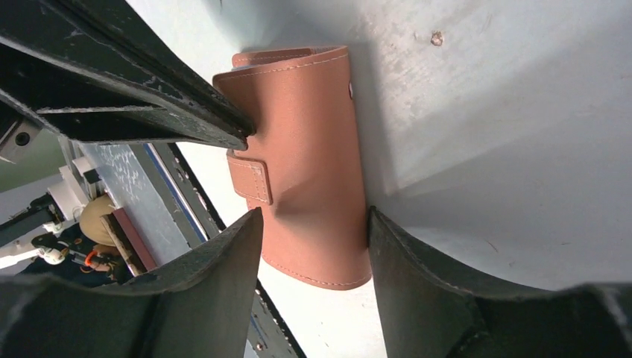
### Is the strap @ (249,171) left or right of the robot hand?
I'm going with left.

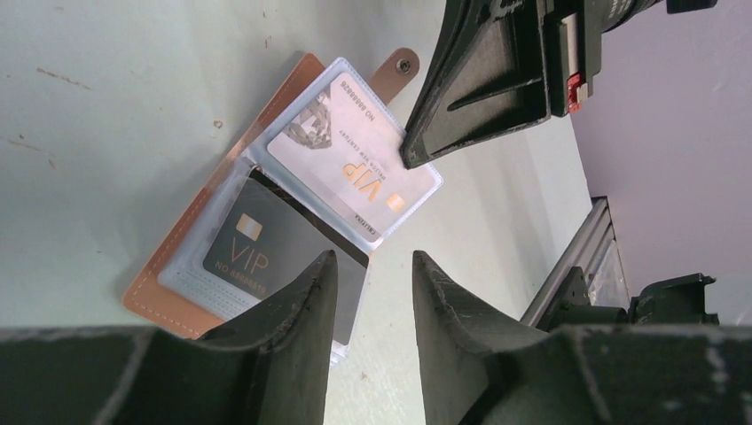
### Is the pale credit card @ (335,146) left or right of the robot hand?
I'm going with left.

